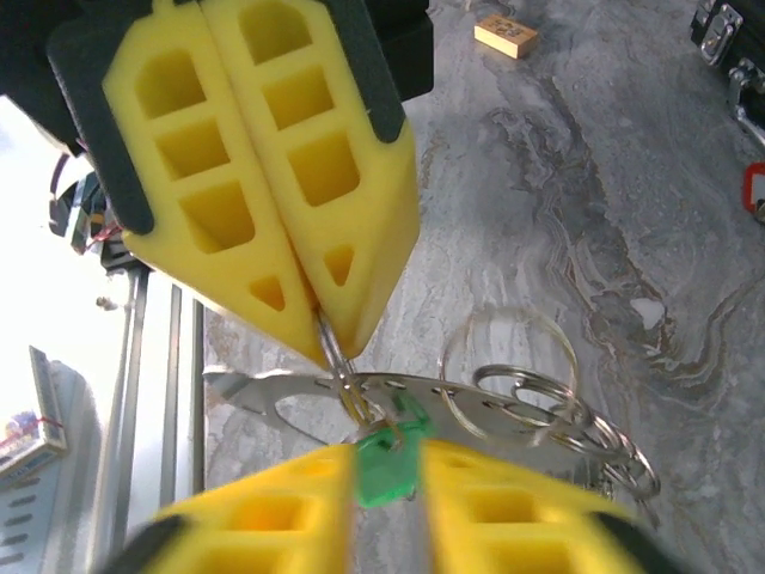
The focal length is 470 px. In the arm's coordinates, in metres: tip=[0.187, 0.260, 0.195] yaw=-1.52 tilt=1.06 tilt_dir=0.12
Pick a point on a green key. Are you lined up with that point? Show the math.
Green key: pixel (389, 464)
Where the gripper would land, going straight down: (399, 484)
Gap right in the picture: about -0.003 m
Gap up in the picture: about 0.004 m
Picture right, in the arm's axes = (cos(yaw), sin(yaw)) = (cos(-1.52), sin(-1.52)) = (0.051, -0.999)
Picture up, in the arm's axes = (-sin(yaw), cos(yaw)) = (0.999, 0.051)
Move = gap right * picture right + gap up * picture up = -0.003 * (0.051, -0.999) + 0.004 * (0.999, 0.051) = (0.004, 0.003) m
Target = tip + move = (0.187, 0.260) + (0.004, 0.003) = (0.191, 0.263) m
Length of the move = sqrt(0.004^2 + 0.003^2) = 0.005 m
Lined up (within 0.02 m)? 0.005 < 0.02, so yes
